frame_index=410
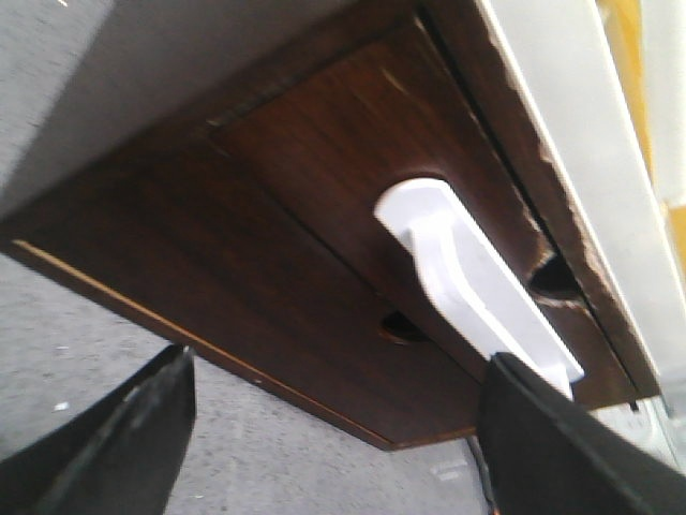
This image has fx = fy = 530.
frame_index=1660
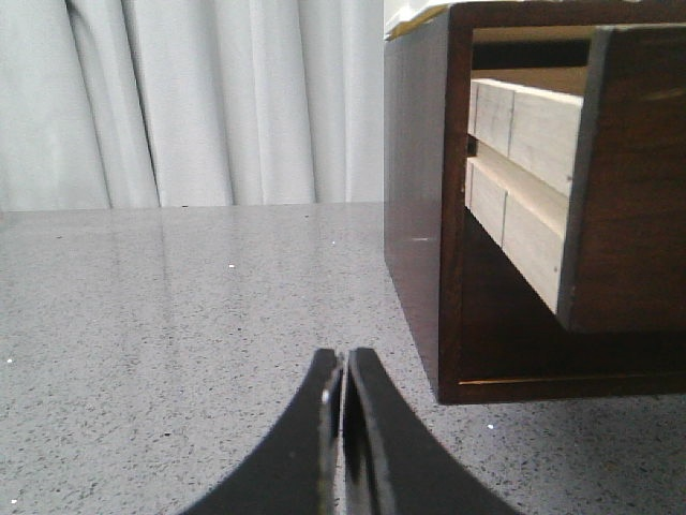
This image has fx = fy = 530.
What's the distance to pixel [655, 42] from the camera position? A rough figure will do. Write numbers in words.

one hundred twenty-three millimetres

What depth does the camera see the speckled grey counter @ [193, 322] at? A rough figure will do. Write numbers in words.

four hundred seventeen millimetres

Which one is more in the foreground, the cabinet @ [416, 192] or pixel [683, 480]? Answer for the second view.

pixel [683, 480]

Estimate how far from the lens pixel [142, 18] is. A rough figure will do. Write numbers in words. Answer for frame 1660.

six hundred ninety-nine millimetres

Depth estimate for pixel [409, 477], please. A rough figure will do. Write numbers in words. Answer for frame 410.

four hundred seventy-nine millimetres

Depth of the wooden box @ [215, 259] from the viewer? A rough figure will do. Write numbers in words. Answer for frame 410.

two hundred thirty-one millimetres

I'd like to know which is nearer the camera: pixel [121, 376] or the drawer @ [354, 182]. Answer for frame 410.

the drawer @ [354, 182]

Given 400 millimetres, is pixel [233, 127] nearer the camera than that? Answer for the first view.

yes

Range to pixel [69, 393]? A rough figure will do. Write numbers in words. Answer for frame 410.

two hundred thirty-four millimetres

